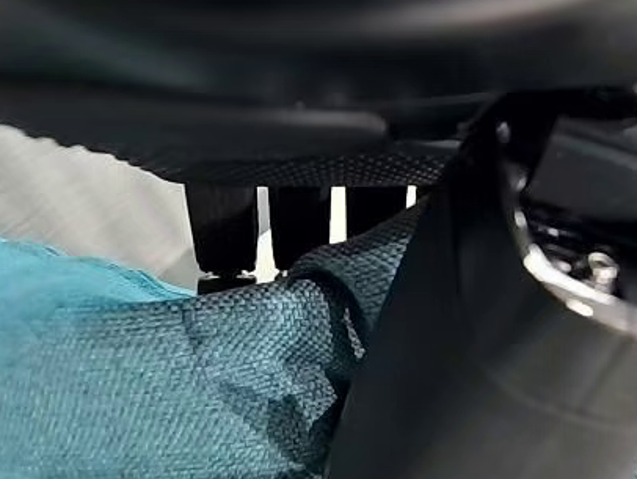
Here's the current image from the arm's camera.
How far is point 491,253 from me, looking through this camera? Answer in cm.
~6.0 centimeters.
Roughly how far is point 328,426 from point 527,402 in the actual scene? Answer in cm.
~3.8 centimeters.
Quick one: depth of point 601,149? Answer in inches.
~2.3 inches.
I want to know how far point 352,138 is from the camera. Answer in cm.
~6.6 centimeters.
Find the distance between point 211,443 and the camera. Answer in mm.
~85 millimeters.
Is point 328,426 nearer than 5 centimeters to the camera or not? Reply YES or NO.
NO.
